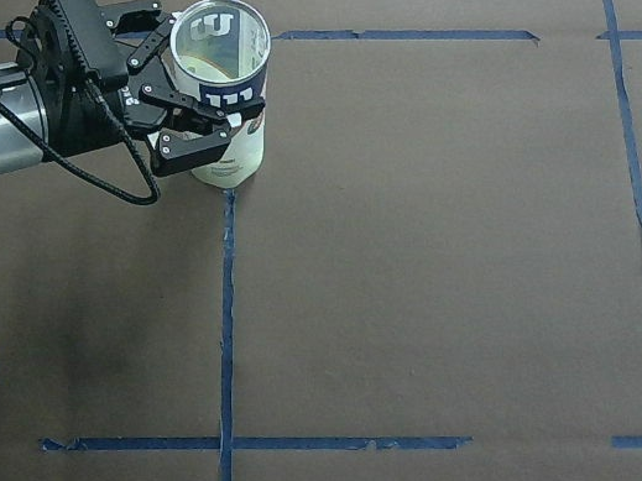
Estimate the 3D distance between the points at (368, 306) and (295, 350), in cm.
7.9
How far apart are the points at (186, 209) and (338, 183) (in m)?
0.150
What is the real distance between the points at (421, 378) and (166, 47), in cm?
38.1
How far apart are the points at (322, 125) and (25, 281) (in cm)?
32.1
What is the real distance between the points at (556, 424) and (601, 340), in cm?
8.9
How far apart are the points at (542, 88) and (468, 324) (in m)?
0.260
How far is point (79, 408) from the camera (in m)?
0.763
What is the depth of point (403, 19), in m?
0.903
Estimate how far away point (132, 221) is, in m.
0.826
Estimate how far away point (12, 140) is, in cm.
57.6
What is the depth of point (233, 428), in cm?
76.3
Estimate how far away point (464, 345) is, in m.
0.789
